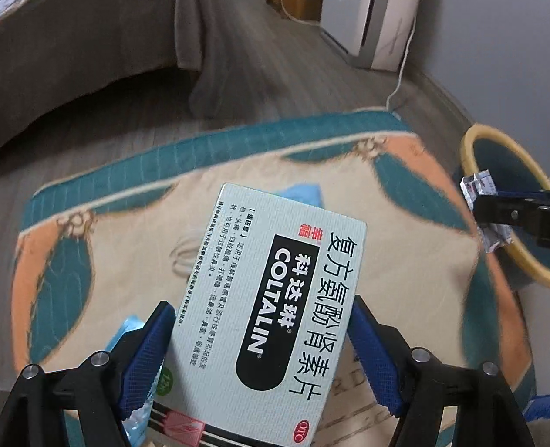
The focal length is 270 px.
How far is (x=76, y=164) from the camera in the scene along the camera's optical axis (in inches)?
22.05

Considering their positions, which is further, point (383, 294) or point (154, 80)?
point (154, 80)

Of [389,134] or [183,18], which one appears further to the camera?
[183,18]

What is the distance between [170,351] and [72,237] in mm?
196

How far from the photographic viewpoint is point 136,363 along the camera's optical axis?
0.067 metres

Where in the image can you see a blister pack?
(131, 330)

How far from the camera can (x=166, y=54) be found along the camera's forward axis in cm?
50.7

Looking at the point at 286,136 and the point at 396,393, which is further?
the point at 286,136

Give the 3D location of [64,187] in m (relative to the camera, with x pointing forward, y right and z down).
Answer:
(0.232, -0.236, -0.043)

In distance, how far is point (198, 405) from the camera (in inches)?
3.39

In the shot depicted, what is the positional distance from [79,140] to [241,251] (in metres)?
0.791

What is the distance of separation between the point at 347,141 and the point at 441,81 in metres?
0.847

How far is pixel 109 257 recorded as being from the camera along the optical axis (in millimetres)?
206

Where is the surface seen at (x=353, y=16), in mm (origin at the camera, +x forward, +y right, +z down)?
(742, 301, -767)

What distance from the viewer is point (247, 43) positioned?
0.944 m

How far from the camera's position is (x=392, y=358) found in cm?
7.1

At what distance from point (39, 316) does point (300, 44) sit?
48.03 inches

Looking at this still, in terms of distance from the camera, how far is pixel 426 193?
0.258 metres
